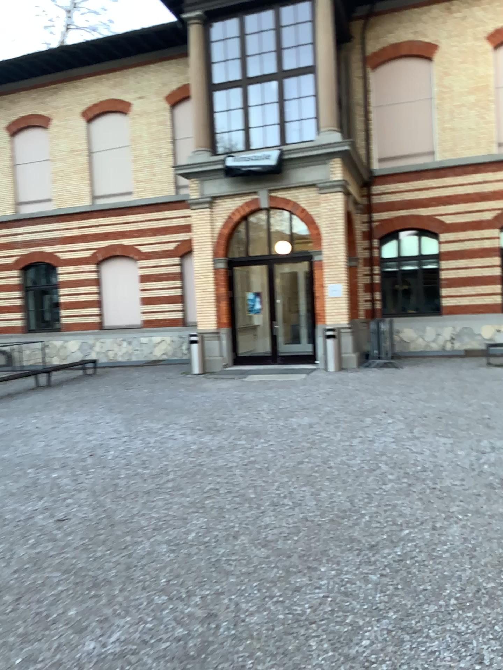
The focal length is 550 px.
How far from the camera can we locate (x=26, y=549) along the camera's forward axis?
392 centimetres

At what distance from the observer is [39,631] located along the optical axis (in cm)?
292

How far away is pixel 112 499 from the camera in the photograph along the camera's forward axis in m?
4.77

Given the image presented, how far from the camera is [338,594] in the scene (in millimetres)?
3088

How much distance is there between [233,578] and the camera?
3.35 m

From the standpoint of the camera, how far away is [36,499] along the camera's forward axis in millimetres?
4871

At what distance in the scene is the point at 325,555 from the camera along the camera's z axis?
358cm

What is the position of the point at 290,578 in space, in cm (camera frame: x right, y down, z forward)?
(24, 150, 330)

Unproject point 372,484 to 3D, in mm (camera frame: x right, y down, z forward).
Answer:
(1060, 1366, 4824)

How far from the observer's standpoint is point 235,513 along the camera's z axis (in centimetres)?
438

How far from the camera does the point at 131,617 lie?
299 cm

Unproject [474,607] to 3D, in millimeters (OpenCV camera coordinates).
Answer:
(1167, 1460, 2887)

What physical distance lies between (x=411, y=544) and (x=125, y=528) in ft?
6.80

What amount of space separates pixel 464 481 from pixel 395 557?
1586 millimetres
